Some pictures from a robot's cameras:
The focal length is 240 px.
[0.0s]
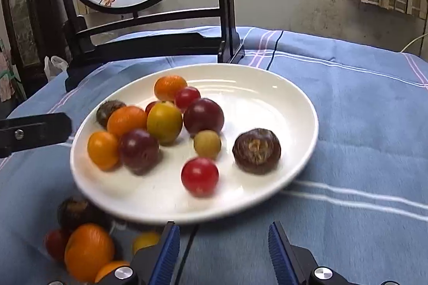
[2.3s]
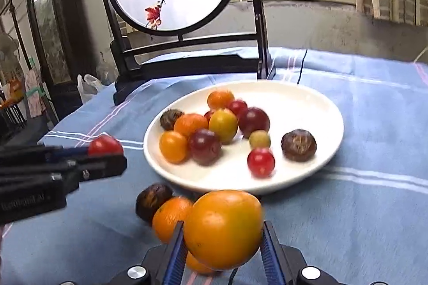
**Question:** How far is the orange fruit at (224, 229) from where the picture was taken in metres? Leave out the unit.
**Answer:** 0.099

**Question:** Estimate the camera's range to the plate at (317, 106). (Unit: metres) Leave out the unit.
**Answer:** 0.317

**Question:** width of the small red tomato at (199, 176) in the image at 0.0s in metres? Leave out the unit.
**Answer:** 0.030

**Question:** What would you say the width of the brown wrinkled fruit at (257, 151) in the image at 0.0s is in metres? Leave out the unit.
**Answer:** 0.040

